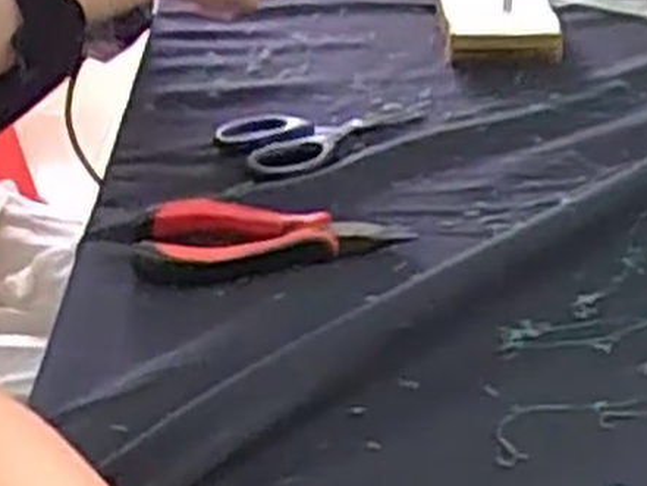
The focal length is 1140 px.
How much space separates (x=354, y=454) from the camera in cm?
37.7

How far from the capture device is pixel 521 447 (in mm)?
382

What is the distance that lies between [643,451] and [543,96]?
0.957ft

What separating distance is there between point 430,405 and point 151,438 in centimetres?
9.9

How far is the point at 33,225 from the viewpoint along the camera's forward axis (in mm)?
909

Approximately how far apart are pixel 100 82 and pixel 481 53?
1.887 ft

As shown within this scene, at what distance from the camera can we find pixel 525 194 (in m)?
0.541

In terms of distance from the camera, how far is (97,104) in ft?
3.907

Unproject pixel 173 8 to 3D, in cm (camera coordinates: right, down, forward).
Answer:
(-9.3, -14.7, 73.7)

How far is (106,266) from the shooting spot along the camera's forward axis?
0.494 metres

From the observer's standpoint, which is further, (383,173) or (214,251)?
(383,173)

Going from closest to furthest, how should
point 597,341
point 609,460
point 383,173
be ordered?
point 609,460
point 597,341
point 383,173

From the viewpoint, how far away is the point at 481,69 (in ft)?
2.177

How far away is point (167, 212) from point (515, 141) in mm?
190

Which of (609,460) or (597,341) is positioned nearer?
(609,460)

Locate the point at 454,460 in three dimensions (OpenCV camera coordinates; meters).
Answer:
(0.044, 0.073, 0.377)

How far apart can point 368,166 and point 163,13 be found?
239 millimetres

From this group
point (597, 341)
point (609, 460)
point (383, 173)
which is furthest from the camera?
point (383, 173)

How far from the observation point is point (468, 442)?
38.6 cm

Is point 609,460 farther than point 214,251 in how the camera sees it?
No

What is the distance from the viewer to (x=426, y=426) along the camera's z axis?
0.393 metres

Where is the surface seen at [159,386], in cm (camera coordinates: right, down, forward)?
(-5.7, 5.0, 40.0)

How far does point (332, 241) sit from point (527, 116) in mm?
171
